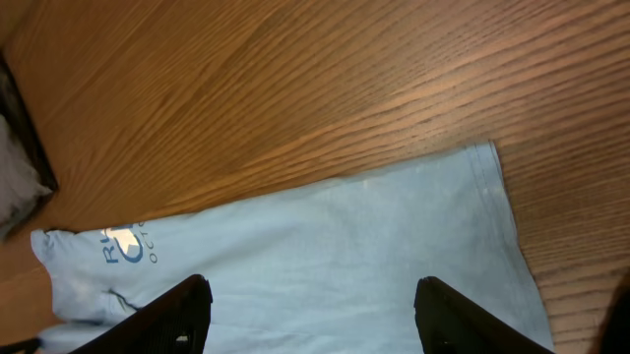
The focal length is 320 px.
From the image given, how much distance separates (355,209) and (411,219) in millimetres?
49

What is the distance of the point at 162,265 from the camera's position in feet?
1.392

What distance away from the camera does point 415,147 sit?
0.850 ft

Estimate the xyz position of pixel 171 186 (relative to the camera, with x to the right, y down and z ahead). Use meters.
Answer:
(-0.177, 0.013, 0.401)

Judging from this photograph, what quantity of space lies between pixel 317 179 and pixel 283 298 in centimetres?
13.5

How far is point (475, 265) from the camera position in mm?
247

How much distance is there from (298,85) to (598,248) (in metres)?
0.260

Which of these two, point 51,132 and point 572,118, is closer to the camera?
point 572,118

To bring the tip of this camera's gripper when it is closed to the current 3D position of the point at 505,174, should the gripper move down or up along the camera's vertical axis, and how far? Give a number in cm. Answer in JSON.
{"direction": "up", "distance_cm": 3.6}

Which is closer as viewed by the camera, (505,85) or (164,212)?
(505,85)

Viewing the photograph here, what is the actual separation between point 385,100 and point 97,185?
44.6 centimetres

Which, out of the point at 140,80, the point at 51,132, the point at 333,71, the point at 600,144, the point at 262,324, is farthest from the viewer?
the point at 51,132

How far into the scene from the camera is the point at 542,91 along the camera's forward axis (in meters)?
0.216

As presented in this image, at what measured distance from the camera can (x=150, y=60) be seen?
1.277 ft

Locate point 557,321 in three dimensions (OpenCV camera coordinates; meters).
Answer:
(0.178, 0.106, 0.229)

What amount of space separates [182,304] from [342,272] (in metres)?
0.241

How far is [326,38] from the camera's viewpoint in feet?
0.925

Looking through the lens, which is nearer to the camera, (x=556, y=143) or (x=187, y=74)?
(x=556, y=143)

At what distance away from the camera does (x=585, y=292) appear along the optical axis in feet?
0.720

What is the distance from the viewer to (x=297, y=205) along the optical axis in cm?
31.7

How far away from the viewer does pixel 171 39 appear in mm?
368

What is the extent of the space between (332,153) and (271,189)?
79 millimetres

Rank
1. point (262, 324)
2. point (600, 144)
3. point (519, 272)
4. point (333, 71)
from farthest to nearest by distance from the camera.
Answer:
point (262, 324) → point (333, 71) → point (519, 272) → point (600, 144)

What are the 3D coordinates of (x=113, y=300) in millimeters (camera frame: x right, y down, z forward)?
(-292, 184, 466)

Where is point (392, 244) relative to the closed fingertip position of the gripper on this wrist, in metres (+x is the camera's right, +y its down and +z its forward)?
(0.069, 0.024, 0.180)

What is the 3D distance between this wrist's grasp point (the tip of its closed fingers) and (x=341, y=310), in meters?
0.233

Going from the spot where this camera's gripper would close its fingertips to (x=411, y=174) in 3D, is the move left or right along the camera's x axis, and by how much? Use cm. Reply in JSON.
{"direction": "right", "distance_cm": 8.2}
